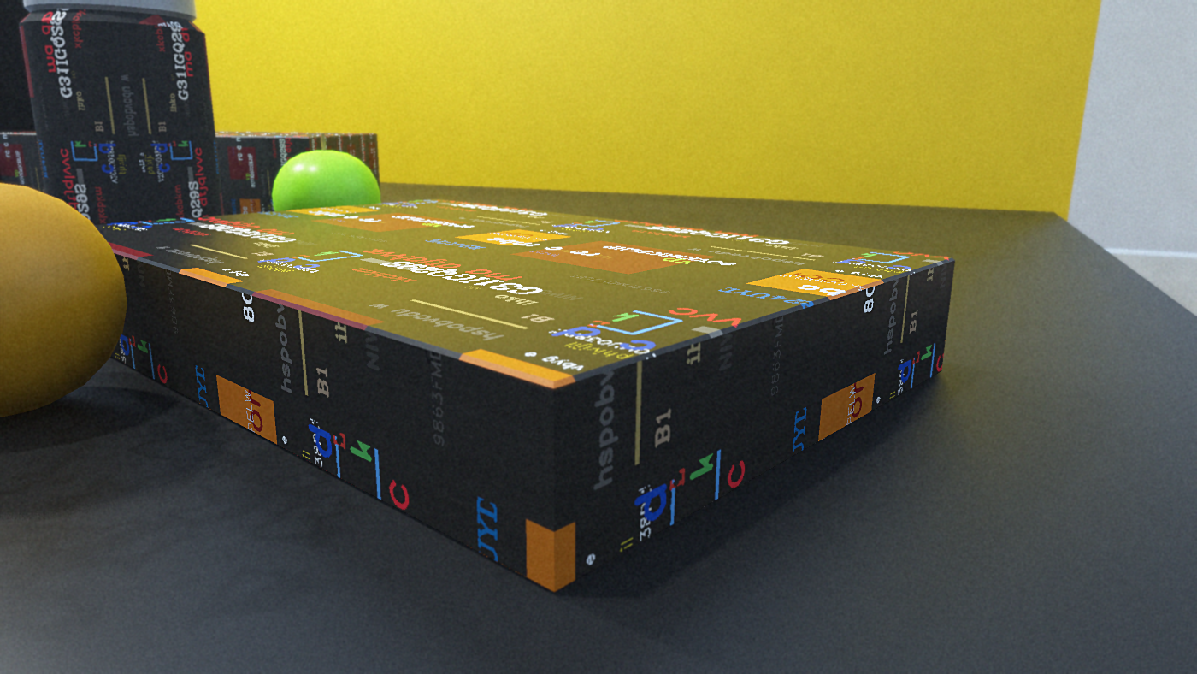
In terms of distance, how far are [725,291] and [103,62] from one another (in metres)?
0.308

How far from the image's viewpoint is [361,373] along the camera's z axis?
16.3cm

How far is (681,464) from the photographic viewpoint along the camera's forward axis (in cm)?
15.6

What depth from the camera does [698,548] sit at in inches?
5.94

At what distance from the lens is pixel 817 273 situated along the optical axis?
22.1 cm

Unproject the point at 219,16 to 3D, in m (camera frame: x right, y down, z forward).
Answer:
(-0.472, -0.398, 1.029)

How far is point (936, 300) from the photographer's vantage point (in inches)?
9.59

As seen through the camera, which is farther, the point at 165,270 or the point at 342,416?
the point at 165,270

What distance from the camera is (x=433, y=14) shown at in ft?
3.027

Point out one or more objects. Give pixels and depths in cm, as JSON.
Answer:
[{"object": "box", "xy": [527, 357], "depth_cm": 13.9}]

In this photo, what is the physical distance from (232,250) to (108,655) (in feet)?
0.500

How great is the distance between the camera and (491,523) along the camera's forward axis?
14.3cm

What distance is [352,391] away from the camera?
167 millimetres

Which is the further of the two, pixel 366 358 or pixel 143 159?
pixel 143 159

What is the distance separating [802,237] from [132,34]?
0.401 metres

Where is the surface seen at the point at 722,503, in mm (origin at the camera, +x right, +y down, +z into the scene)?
(25, 34, 169)

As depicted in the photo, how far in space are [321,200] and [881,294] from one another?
1.127 ft

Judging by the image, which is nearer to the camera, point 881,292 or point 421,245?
point 881,292
